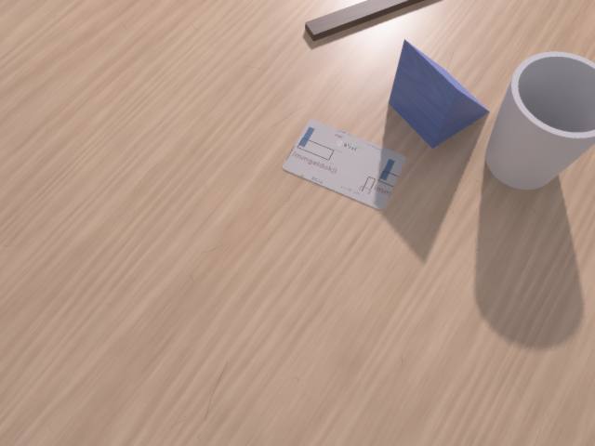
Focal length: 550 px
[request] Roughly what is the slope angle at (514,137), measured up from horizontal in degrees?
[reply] 85°
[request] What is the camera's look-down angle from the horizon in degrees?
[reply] 64°
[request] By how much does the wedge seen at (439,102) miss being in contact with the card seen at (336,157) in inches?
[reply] 0.9 inches
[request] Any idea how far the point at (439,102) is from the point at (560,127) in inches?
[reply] 4.0 inches
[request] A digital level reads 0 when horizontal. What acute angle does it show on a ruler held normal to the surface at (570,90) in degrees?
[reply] 5°
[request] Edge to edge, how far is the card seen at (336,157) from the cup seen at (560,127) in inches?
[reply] 2.5 inches
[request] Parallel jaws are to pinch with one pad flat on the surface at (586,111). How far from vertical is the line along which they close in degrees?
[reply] 85°
